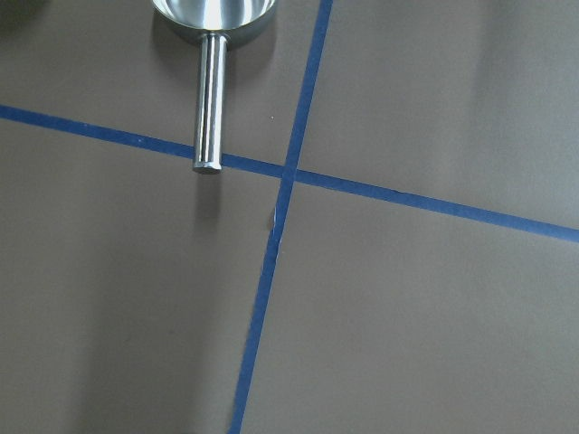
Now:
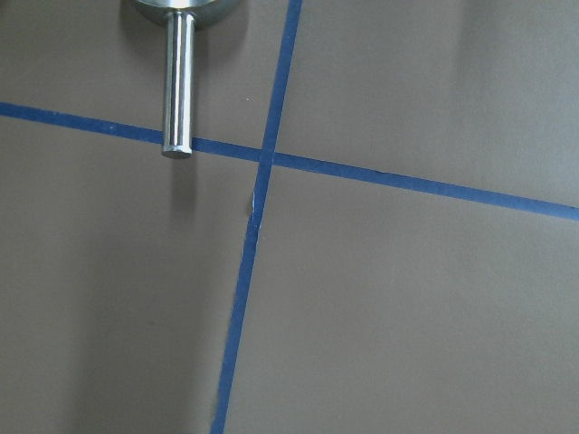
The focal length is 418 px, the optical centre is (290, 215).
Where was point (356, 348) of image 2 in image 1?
[370, 363]
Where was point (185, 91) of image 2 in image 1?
[217, 110]
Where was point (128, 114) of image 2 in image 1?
[156, 128]
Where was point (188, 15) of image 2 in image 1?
[221, 37]
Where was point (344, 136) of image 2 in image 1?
[364, 155]
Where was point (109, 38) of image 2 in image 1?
[140, 54]
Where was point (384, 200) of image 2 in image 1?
[402, 219]
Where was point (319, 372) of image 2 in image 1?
[334, 386]
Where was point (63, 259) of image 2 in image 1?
[88, 266]
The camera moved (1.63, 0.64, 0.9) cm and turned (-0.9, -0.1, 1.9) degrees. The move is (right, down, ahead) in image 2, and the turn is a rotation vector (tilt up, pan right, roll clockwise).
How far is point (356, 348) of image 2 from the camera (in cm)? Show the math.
Match in image 1: (370, 363)
Lens distortion: small
With the camera's turn undone = (370, 363) rotated by (0.9, 0.1, -1.9) degrees = (375, 353)
Parallax in x = 375 − 356 = 19 px
Pixels from centre = 375 − 290 = 85 px
Depth = (focal length × move right − pixels from centre × move ahead) / parallax = (418 × 1.63 − 85 × 0.9) / 19 = (681.34 − 76.5) / 19 = 604.84 / 19 = 31.8 cm
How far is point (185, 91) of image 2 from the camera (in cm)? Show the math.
Match in image 1: (217, 110)
Lens distortion: small
With the camera's turn undone = (217, 110) rotated by (0.9, 0.1, -1.9) degrees = (214, 106)
Parallax in x = 214 − 185 = 29 px
Pixels from centre = 214 − 290 = -76 px
Depth = (focal length × move right − pixels from centre × move ahead) / parallax = (418 × 1.63 − (-76) × 0.9) / 29 = (681.34 − (-68.4)) / 29 = 749.74 / 29 = 25.9 cm
